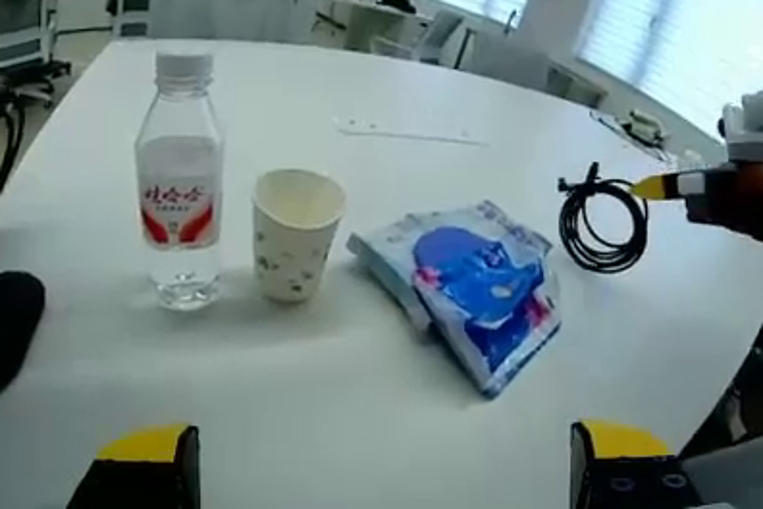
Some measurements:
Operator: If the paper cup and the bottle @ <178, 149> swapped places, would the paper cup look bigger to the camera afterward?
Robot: Yes.
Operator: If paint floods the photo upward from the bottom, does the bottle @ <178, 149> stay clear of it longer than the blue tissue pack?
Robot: Yes.
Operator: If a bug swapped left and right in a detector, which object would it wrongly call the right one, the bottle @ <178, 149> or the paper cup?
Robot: The bottle.
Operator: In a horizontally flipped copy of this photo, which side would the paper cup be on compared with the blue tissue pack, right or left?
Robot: Right.
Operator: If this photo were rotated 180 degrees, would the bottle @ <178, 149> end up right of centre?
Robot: Yes.
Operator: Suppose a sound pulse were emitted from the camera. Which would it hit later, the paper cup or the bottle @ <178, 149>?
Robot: The paper cup.
